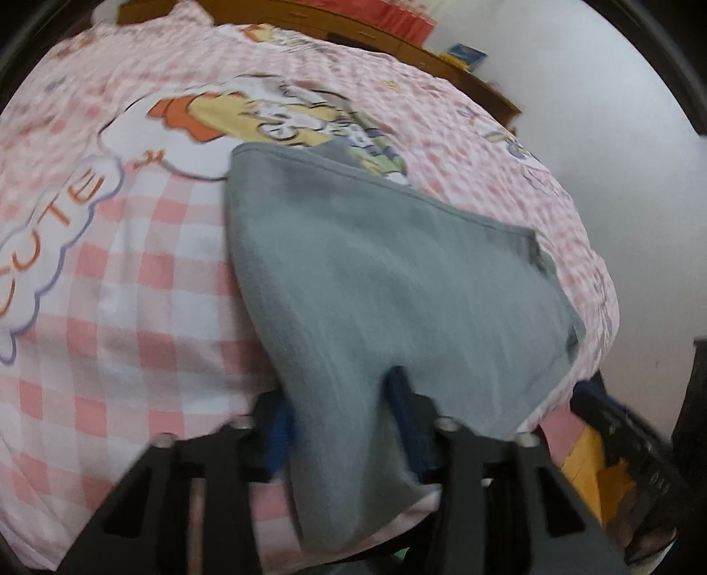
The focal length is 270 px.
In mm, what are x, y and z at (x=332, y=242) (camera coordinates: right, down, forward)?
(-5, -29, 132)

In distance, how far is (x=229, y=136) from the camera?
0.163 metres

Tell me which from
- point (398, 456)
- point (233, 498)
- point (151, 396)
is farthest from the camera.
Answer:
point (398, 456)

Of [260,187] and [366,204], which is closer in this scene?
[260,187]

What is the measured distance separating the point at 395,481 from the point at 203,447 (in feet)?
0.281

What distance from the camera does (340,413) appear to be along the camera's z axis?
98 mm

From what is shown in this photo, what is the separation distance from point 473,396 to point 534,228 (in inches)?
15.51

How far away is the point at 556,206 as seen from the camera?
0.429 m

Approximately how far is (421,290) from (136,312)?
141 mm

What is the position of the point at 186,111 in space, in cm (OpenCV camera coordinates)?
(-14.3, -17.4, 17.1)

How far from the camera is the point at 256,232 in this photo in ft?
0.375

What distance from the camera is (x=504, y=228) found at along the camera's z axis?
22.1 cm

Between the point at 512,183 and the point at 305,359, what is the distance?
550 millimetres

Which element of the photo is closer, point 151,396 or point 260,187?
point 151,396

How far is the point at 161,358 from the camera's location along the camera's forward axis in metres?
0.090

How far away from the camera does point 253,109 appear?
7.62 inches

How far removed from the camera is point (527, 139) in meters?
1.481

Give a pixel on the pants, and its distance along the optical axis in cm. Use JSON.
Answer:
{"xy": [389, 283], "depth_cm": 13.7}
